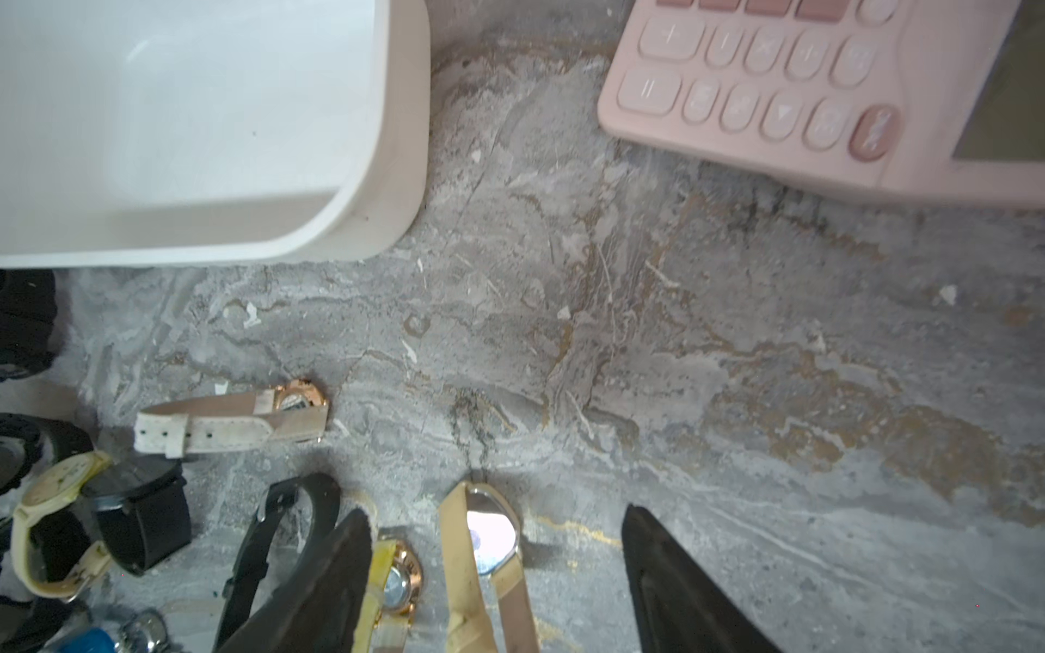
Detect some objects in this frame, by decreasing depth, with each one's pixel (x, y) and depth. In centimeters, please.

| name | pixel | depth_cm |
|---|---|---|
| black watch | [139, 505] | 19.1 |
| black watch | [250, 566] | 18.8 |
| beige strap watch | [301, 417] | 18.1 |

